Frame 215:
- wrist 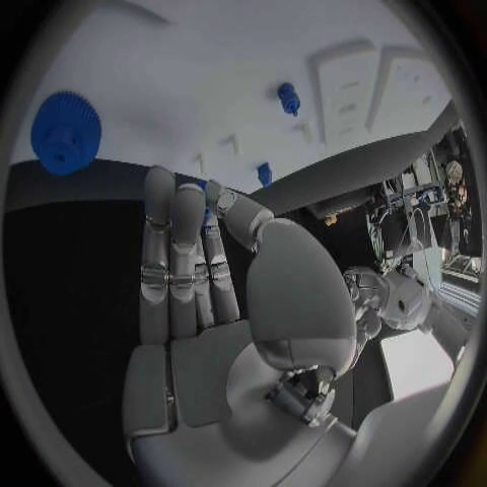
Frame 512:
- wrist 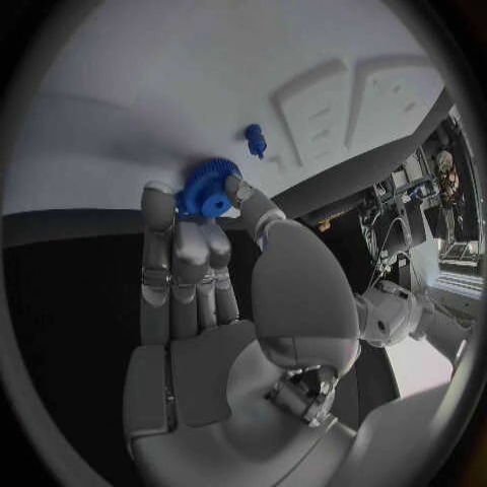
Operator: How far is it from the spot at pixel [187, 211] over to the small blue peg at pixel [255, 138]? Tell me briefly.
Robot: ~8.9 cm
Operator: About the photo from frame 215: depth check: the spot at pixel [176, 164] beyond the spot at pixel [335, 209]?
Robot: no
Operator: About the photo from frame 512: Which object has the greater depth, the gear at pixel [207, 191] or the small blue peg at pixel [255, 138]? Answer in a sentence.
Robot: That's the gear.
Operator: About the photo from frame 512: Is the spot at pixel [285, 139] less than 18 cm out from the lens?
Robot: yes
